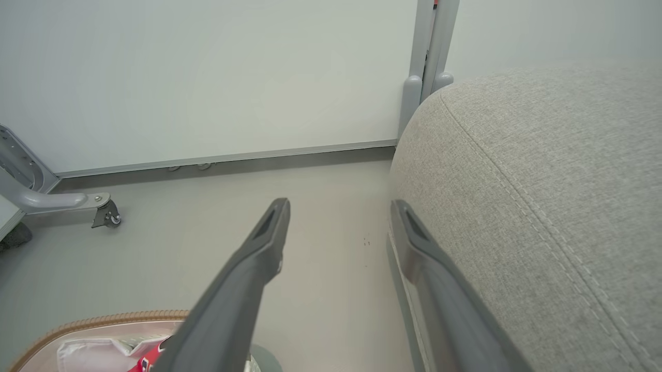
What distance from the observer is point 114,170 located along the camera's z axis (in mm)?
659

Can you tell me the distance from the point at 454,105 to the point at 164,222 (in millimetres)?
653

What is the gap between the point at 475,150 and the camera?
0.214 meters

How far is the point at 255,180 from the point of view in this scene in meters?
0.688

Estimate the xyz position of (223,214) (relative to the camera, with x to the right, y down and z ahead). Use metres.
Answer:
(-0.258, 0.072, 0.609)

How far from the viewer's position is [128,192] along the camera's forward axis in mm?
689

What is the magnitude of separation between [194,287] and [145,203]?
321 mm

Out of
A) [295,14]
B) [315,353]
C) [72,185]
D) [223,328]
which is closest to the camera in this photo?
[223,328]

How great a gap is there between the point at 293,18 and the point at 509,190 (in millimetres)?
458

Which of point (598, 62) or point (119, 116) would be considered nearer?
point (598, 62)

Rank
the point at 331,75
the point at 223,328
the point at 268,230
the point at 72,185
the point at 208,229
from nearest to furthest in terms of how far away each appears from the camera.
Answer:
1. the point at 223,328
2. the point at 268,230
3. the point at 331,75
4. the point at 208,229
5. the point at 72,185

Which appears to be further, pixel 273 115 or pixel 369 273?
pixel 273 115

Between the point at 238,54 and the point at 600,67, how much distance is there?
1.748 feet

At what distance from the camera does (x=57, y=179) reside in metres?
0.661

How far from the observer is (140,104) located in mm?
543

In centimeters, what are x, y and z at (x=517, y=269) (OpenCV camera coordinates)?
(11.5, 5.2, 15.3)

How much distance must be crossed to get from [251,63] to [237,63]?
27mm

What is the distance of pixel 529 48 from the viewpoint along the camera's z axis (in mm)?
510

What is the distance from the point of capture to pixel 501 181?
184 millimetres

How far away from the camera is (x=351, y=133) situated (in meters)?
0.627

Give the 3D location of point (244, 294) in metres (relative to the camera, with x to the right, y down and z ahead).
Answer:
(-0.024, 0.031, 0.070)

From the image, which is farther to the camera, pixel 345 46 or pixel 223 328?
pixel 345 46

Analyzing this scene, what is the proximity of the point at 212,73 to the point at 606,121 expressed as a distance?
0.584 meters
